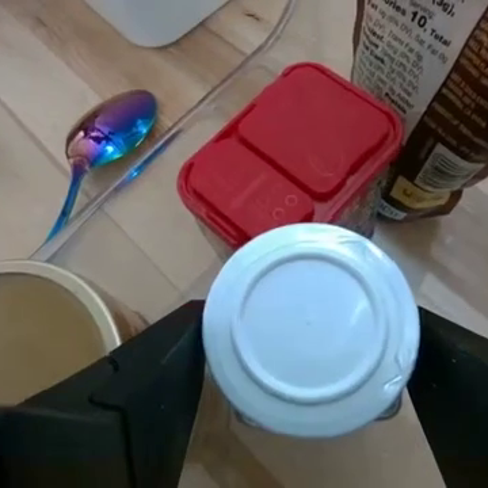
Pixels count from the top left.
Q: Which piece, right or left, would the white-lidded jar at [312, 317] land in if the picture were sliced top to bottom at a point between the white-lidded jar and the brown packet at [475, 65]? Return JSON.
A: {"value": "left"}
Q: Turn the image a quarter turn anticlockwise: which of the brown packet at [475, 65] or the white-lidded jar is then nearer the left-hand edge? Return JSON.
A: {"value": "the brown packet"}
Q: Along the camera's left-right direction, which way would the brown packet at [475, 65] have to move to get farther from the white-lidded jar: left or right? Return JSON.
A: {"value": "right"}
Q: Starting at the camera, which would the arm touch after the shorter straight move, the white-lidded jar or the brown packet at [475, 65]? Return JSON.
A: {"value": "the white-lidded jar"}
